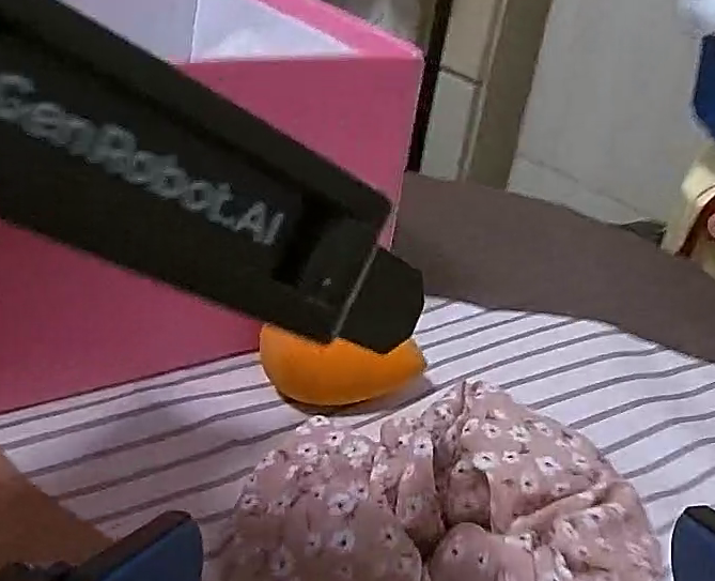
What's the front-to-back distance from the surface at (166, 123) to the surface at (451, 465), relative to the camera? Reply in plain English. With the surface at (166, 123) set to zero depth, the surface at (451, 465) sits at 12.1 cm.
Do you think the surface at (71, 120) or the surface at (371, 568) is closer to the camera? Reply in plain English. Between the surface at (371, 568) and the surface at (71, 120), the nearer to the camera turns out to be the surface at (71, 120).
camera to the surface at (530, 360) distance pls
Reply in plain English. The distance from the camera to the surface at (530, 360) is 29.4 cm.
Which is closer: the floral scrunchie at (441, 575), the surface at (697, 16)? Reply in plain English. Of the floral scrunchie at (441, 575) and the surface at (697, 16), the shallower in depth is the floral scrunchie at (441, 575).
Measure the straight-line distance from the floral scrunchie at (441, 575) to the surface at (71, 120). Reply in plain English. distance from the floral scrunchie at (441, 575) to the surface at (71, 120) is roughly 13.9 cm
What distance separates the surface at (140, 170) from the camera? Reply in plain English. The surface at (140, 170) is at a depth of 7.2 cm.
